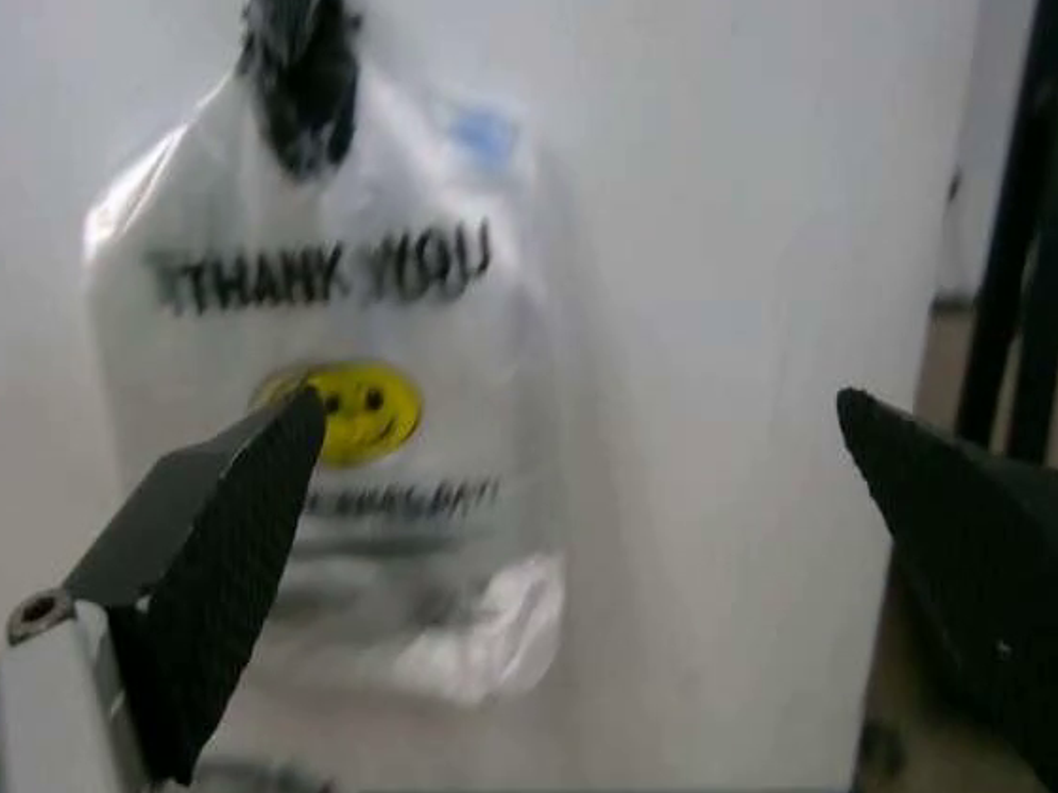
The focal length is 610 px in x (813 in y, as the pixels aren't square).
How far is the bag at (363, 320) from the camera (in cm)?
46.2
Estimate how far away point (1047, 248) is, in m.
0.772
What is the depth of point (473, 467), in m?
0.472
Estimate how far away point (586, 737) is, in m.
0.595
